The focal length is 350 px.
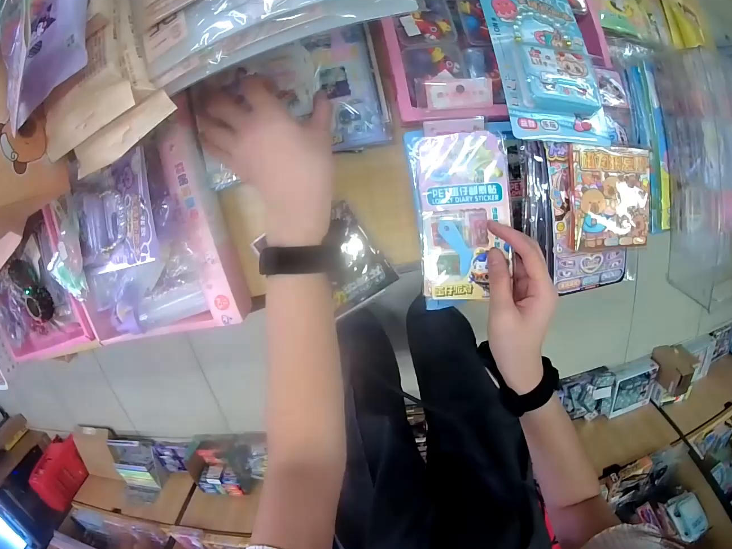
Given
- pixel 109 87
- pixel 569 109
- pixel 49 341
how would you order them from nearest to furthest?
pixel 109 87
pixel 569 109
pixel 49 341

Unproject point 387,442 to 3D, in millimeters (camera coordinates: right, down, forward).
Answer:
(39, 278, 534)

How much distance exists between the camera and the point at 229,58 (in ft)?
0.55

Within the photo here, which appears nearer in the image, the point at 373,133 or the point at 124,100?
the point at 124,100

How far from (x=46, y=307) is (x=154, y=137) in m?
0.31

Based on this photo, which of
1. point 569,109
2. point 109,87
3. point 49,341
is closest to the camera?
point 109,87

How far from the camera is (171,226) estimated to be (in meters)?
0.29

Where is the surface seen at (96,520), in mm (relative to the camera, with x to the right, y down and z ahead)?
(-1331, 1195, 991)

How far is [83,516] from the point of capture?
0.99 metres

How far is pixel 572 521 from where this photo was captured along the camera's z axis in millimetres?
241

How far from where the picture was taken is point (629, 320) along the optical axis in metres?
1.23

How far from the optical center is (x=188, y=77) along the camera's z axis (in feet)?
0.55

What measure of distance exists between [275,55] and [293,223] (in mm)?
176

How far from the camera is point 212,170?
30.6 centimetres

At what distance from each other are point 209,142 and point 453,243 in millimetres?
232

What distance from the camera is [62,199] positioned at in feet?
0.97

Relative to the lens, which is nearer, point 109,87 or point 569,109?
point 109,87

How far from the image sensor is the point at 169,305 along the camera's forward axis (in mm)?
323

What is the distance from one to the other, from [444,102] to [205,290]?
28.1 centimetres

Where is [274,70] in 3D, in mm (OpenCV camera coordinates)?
(-81, -192, 277)

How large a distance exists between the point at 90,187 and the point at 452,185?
1.198 feet

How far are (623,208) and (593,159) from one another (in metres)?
0.06
